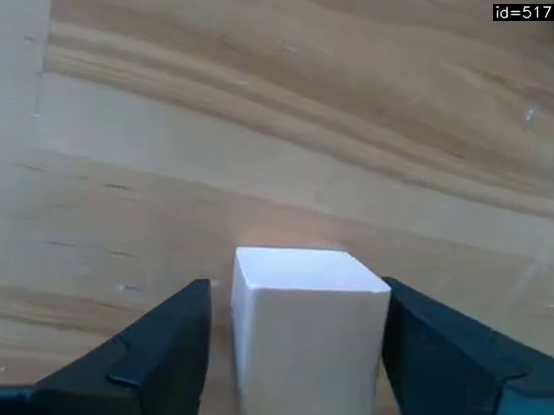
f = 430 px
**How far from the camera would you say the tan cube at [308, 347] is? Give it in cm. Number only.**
8.6

